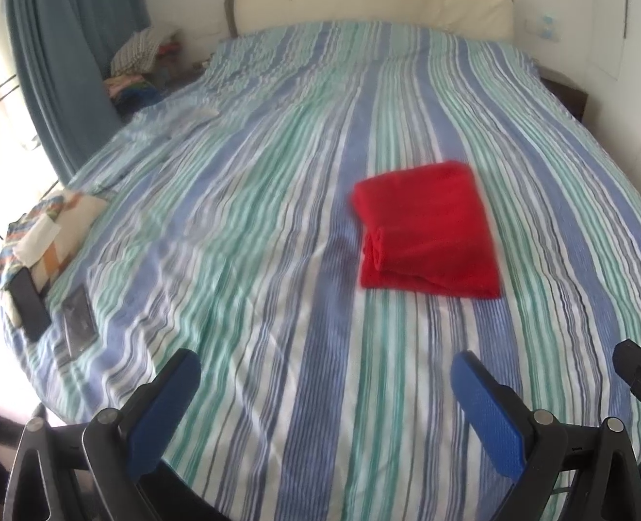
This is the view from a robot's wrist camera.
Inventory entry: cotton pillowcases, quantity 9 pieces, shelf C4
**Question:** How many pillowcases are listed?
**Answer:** 9 pieces

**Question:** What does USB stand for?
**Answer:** Universal Serial Bus

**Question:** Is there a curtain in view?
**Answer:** Yes, a blue-grey one

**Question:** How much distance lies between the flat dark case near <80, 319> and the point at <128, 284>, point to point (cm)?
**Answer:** Roughly 12.2 centimetres.

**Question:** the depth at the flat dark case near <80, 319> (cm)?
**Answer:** Roughly 38.8 centimetres.

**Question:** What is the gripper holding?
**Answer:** Nothing

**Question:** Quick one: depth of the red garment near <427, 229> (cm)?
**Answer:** Roughly 37.8 centimetres.

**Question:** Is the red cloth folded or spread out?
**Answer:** Folded

